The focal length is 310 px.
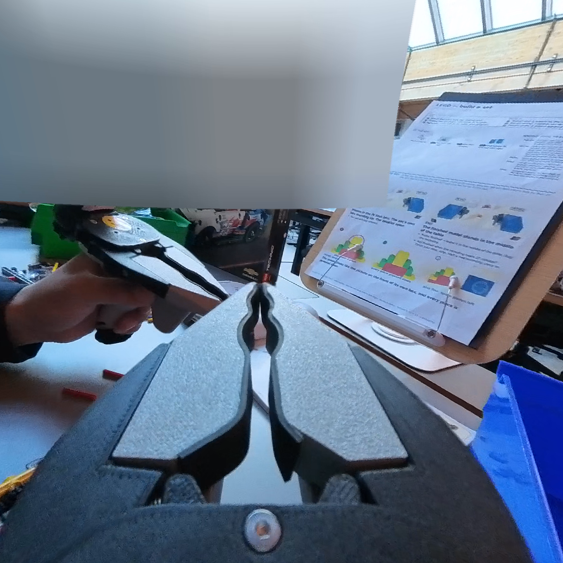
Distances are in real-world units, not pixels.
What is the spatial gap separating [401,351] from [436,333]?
11.8 cm

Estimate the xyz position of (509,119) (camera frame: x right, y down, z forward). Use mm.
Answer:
(368, -257, 574)

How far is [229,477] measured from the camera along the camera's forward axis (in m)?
0.221

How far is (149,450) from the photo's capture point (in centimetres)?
6.0

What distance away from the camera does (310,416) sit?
2.80 inches

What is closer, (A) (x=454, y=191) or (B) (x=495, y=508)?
(B) (x=495, y=508)

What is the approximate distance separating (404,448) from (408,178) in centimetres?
58.2

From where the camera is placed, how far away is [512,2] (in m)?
5.406

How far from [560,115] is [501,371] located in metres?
0.461

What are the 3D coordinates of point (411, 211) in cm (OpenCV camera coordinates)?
(20.7, -10.6, 54.0)

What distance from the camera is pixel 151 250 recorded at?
297 mm

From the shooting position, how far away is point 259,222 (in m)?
0.704

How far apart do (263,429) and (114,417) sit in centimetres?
23.9

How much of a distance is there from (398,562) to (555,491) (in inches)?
14.39

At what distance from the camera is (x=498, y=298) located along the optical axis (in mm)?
420

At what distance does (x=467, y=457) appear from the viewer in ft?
0.210

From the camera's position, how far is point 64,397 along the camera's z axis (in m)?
0.258

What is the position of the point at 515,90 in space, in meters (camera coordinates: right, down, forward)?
(3.681, -2.968, 5.671)

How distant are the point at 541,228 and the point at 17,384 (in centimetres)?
61.8
